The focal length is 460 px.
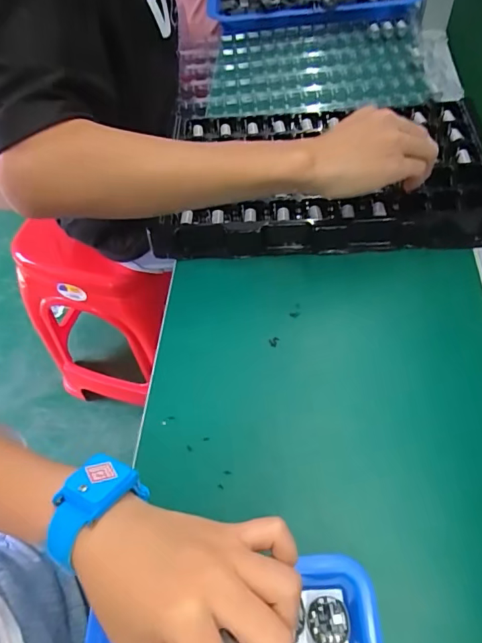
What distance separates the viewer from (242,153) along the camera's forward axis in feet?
1.24

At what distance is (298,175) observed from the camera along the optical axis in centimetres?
38.5

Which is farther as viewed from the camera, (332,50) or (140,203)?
(332,50)

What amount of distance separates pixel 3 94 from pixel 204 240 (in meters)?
0.20

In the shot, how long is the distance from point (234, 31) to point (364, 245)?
18.41 inches

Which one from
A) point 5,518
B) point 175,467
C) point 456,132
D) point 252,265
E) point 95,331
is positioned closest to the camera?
point 5,518

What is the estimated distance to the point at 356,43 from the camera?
0.66 metres

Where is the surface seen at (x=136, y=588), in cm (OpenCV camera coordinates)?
(-5.0, 12.8, 22.3)

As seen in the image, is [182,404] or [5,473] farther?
[182,404]

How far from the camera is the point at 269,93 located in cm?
61.4

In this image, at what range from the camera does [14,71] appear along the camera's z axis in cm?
35.1

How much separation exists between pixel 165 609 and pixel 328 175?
0.33 meters

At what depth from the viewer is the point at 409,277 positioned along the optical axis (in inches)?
17.31

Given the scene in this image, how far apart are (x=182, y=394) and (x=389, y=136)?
11.12 inches

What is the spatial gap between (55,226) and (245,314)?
0.51 m

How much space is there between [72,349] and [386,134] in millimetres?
1053

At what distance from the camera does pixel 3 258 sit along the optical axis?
143.8 centimetres

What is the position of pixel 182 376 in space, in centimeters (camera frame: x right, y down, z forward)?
(-5.0, 4.8, 40.0)

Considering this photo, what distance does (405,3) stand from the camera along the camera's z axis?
26.71 inches

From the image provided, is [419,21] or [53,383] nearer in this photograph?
[419,21]

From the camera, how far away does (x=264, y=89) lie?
24.50 inches

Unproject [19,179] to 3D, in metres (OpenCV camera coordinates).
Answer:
(-0.171, -0.110, 0.365)

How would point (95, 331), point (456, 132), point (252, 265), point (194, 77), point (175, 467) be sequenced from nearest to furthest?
1. point (175, 467)
2. point (252, 265)
3. point (456, 132)
4. point (194, 77)
5. point (95, 331)
